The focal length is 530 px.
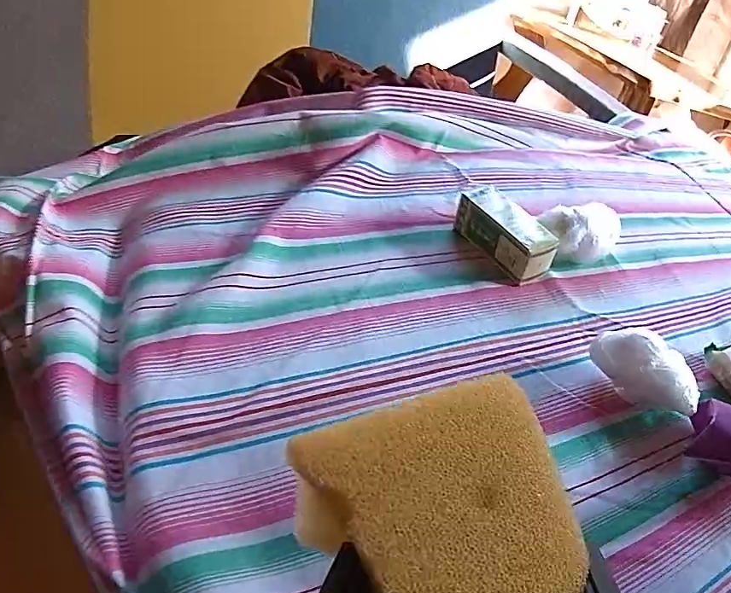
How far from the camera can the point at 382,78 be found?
0.639 metres

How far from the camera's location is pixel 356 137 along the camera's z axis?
408mm

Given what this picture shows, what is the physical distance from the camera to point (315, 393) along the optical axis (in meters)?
0.249

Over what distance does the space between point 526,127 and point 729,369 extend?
0.365 metres

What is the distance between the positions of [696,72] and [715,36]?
19.6cm

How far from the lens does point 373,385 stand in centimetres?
25.9

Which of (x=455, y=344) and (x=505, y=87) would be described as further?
(x=505, y=87)

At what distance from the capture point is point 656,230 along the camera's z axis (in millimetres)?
430

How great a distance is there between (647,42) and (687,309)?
118.4 cm

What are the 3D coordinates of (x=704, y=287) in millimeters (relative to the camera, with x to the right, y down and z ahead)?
(278, -20, 375)

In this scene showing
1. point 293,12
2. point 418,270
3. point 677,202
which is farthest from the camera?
point 293,12

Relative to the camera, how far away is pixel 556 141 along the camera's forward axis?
1.785 ft

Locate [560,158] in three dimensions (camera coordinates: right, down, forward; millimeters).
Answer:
(190, -149, 500)

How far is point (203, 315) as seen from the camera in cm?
27.5

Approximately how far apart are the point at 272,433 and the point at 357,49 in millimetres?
831

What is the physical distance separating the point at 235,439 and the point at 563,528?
0.552 feet

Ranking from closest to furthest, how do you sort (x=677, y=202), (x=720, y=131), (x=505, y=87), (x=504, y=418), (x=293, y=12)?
(x=504, y=418) < (x=677, y=202) < (x=293, y=12) < (x=720, y=131) < (x=505, y=87)

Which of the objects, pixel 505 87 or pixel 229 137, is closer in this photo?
pixel 229 137

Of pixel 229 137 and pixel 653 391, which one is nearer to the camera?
pixel 653 391

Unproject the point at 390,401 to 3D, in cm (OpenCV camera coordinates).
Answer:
(1.2, 5.1, 25.3)

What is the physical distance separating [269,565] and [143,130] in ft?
2.765

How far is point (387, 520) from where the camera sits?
0.093 meters

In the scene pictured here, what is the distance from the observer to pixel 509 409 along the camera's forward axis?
0.103 meters
